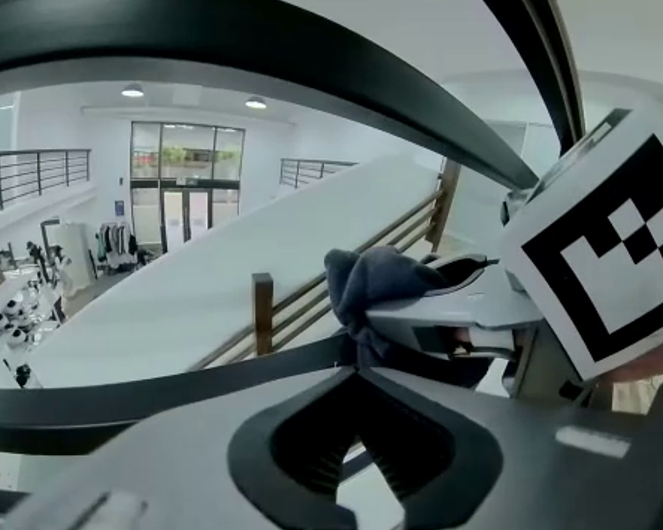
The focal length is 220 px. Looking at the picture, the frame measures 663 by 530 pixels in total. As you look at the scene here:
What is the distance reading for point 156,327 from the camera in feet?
4.64

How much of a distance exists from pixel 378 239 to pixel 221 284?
138.2 centimetres

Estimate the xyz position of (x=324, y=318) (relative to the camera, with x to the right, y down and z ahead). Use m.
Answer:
(-0.066, 0.506, 2.094)

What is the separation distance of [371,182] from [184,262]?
1.55m

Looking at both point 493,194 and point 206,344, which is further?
point 493,194

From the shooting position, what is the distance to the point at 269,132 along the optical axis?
6.46m

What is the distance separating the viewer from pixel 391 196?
1.99m

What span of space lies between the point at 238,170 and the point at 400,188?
20.910 feet

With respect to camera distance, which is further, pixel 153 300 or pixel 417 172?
pixel 417 172

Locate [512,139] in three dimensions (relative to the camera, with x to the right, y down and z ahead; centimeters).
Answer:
(307.6, -215.9, 283.4)

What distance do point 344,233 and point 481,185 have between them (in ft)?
10.71

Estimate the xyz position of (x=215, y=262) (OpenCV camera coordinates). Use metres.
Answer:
(-0.800, -0.017, 1.485)

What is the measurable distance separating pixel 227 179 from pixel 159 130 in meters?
2.55

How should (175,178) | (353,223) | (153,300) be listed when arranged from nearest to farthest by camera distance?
(153,300) → (353,223) → (175,178)

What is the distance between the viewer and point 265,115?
5873 millimetres

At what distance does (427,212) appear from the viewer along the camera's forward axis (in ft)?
7.46

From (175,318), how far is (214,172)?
20.911 ft

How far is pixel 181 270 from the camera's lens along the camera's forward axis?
1390 millimetres

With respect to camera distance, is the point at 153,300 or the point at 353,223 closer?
the point at 153,300

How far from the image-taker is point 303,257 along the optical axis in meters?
1.79

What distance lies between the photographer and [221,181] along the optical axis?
657.7 centimetres

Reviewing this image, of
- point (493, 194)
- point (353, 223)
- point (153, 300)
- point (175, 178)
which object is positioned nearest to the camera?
point (153, 300)

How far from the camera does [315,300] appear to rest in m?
1.97
